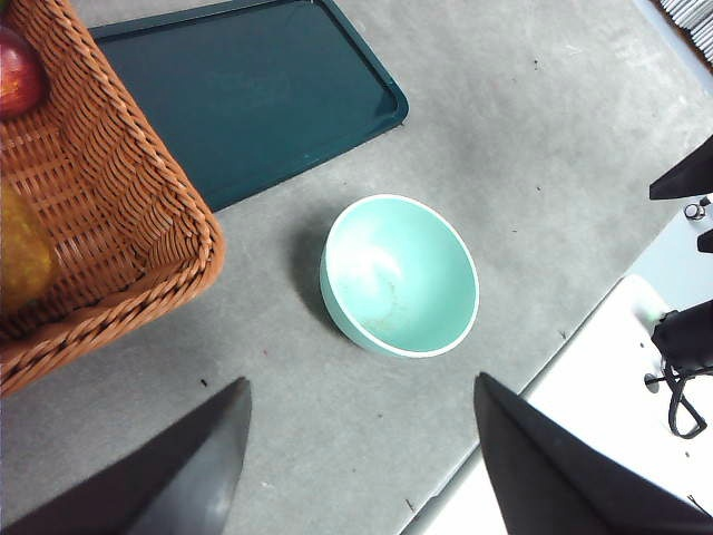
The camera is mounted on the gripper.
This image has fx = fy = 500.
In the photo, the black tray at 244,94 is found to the left of the gripper.
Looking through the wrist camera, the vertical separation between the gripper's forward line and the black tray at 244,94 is 2.3 inches up.
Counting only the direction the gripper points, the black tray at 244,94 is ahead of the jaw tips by 13.0 inches.
